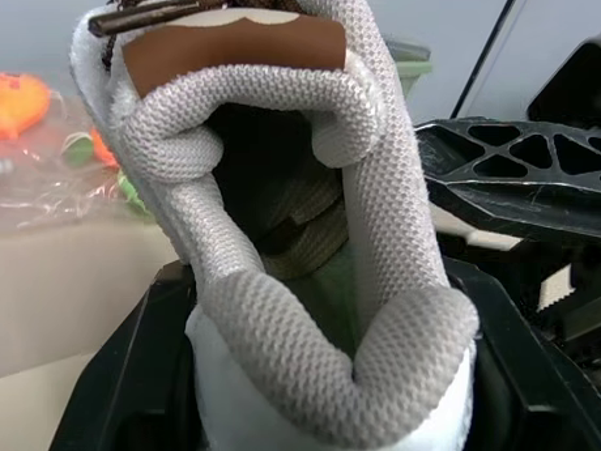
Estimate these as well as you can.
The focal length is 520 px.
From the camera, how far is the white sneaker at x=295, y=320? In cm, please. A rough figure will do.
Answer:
6 centimetres
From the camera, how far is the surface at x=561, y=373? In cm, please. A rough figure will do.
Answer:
6 centimetres
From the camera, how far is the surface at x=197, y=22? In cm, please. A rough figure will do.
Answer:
7 centimetres
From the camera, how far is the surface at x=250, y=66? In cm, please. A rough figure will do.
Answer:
7 centimetres
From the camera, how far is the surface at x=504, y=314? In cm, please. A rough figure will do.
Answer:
7 centimetres
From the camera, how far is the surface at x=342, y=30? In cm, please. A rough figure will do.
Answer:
7 centimetres
